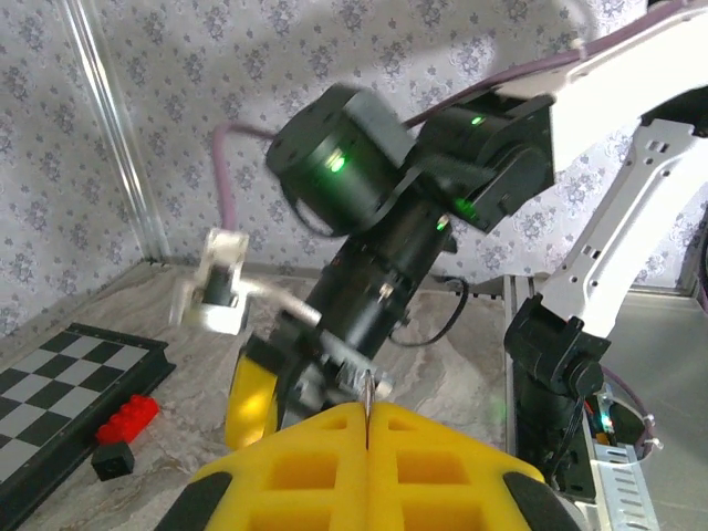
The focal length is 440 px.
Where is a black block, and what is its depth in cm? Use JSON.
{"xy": [112, 461], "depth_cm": 44.7}
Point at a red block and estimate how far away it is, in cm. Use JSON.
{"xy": [136, 414], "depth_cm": 50.6}
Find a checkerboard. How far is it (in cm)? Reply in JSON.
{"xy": [68, 387], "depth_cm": 52.4}
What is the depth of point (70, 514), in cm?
42.6
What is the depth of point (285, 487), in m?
0.072
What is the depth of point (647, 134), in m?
0.377
